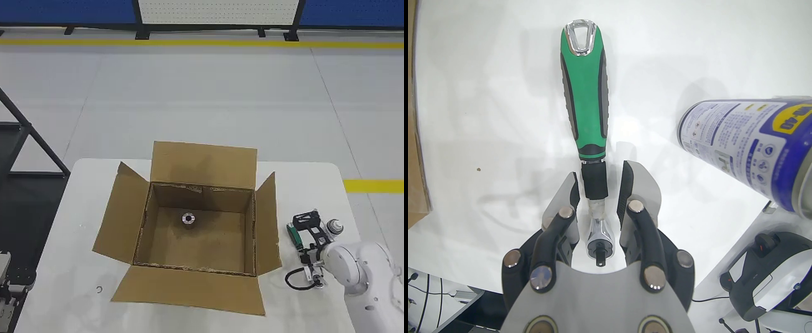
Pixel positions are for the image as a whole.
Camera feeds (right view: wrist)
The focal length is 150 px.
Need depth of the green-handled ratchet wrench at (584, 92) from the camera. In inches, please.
3.7 inches.
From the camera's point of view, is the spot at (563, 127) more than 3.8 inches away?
Yes.
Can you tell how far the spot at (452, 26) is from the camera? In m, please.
0.095 meters.
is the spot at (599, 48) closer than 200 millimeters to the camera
Yes.
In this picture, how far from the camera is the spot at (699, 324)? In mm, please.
1394 millimeters.
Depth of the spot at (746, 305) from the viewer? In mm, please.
782 millimeters.
